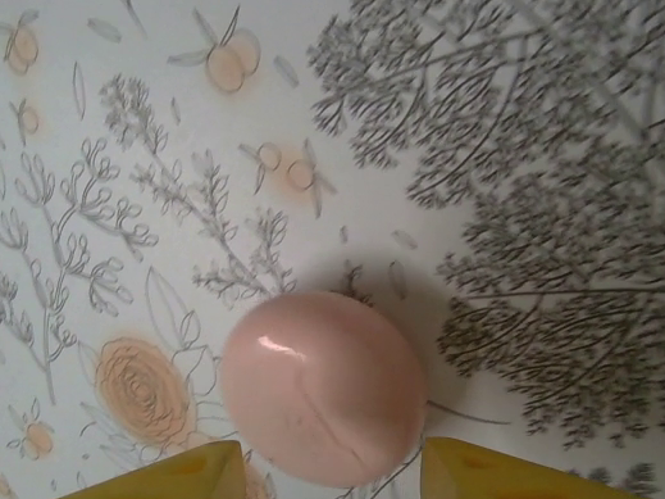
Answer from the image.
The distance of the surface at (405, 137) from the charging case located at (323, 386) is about 2.1 in.
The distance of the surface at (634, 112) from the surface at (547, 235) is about 1.0 in.
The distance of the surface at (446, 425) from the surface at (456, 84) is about 3.1 in.
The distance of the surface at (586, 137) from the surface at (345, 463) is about 3.1 in.
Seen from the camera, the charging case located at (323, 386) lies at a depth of 3.9 in.
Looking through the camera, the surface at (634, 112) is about 3.6 in away.
